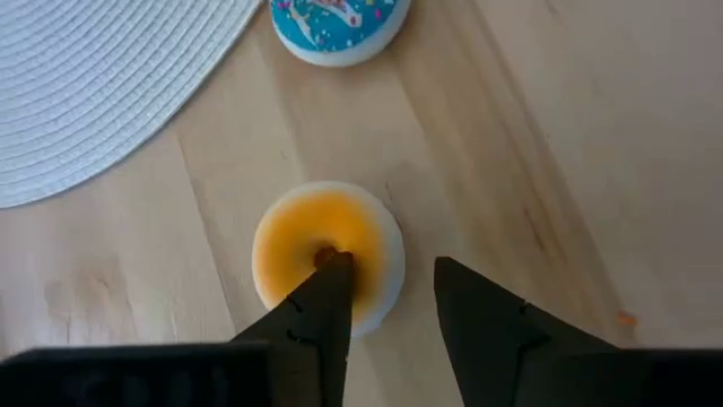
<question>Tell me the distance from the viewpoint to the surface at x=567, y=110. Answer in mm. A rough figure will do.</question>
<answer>112 millimeters</answer>
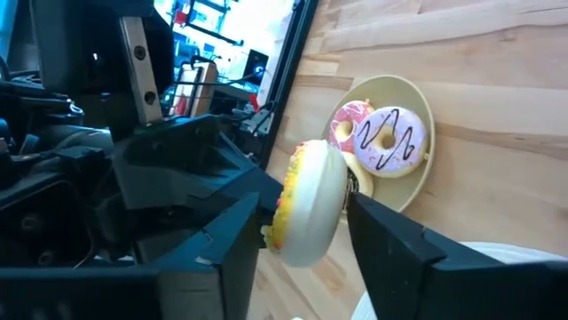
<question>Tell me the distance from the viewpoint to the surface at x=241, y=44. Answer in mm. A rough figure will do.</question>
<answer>3760 millimeters</answer>
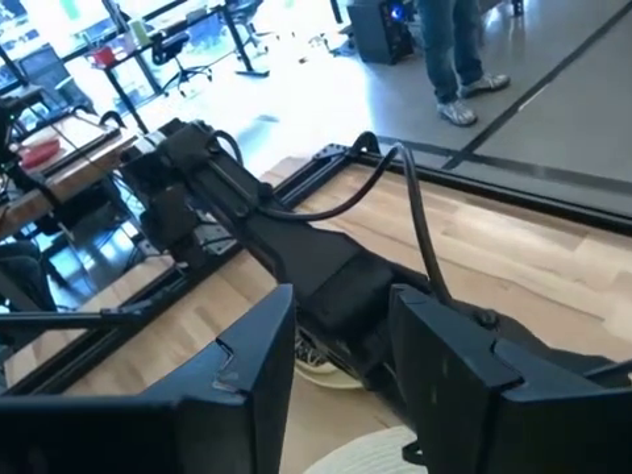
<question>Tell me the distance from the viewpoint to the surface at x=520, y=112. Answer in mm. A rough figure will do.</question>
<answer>2356 millimeters</answer>
